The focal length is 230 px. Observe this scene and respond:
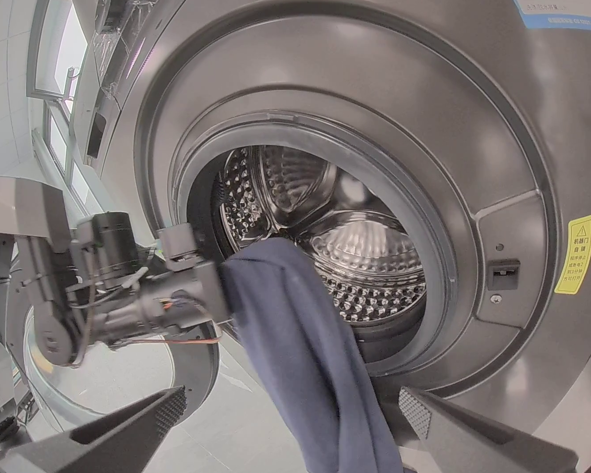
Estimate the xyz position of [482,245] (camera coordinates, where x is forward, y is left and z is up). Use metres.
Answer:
(0.124, -0.119, -0.002)

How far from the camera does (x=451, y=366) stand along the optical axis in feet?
0.59

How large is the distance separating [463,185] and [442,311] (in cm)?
9.9

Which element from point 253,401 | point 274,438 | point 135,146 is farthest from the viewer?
point 253,401

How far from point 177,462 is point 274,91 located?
0.93 meters

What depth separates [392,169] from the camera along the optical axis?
0.13 metres

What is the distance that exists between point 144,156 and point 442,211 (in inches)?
11.74

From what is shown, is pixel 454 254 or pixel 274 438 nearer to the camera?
pixel 454 254

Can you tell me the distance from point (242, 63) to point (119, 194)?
0.31 meters

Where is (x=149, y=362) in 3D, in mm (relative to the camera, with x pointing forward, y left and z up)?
(302, 245, -202)

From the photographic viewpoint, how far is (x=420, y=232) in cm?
13.9

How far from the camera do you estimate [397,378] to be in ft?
0.76

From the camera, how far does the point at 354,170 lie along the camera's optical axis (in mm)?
141

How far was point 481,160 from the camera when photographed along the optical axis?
10.3cm

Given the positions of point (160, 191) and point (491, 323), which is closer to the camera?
point (491, 323)

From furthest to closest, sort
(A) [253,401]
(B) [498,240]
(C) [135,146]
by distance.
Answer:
(A) [253,401], (C) [135,146], (B) [498,240]

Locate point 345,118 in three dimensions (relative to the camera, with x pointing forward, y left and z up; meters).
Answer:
(0.132, -0.030, 0.071)

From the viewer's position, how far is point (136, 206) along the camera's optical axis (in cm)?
31.2

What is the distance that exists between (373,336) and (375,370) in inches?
1.94

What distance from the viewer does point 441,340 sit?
6.76 inches

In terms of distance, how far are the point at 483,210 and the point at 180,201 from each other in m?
0.28

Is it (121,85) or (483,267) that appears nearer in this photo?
(483,267)

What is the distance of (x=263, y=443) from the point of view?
0.46 meters
